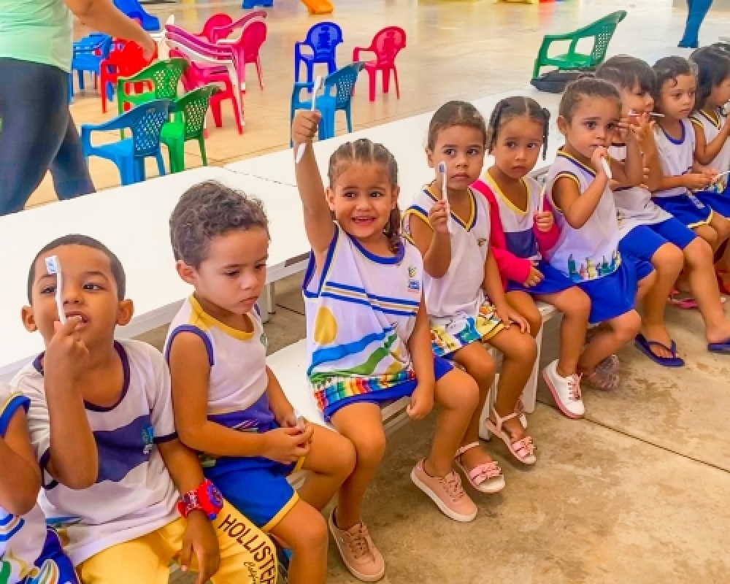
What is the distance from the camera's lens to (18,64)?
2.87 meters

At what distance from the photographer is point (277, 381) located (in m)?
2.03

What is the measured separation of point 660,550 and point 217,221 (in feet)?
5.16

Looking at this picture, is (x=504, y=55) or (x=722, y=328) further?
(x=504, y=55)

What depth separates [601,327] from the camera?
3.13m

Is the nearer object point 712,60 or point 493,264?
point 493,264

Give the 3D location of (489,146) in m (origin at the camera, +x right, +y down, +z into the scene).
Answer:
(0.44, -0.51, 2.66)

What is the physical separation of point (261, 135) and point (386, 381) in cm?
494

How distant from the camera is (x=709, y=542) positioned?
2.22 m

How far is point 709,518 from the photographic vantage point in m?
2.32

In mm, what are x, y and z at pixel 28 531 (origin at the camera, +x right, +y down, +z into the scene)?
(-620, 441, 1395)

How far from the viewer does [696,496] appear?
2.42 meters

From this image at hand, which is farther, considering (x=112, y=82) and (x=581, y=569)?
(x=112, y=82)

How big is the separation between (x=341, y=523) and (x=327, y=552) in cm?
17

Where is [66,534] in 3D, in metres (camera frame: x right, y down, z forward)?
(-0.59, 0.48, 1.50)

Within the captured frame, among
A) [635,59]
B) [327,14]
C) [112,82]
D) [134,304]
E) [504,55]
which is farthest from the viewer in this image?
[327,14]

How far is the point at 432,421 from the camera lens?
2789mm

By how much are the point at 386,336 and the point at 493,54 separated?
31.3ft

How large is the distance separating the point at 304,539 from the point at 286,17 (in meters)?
14.6

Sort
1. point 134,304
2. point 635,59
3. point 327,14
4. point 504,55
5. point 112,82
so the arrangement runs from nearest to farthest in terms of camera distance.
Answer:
point 134,304 → point 635,59 → point 112,82 → point 504,55 → point 327,14

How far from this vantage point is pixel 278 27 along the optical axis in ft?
44.9

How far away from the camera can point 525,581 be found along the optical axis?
2.08 metres

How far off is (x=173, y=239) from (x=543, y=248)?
160 centimetres
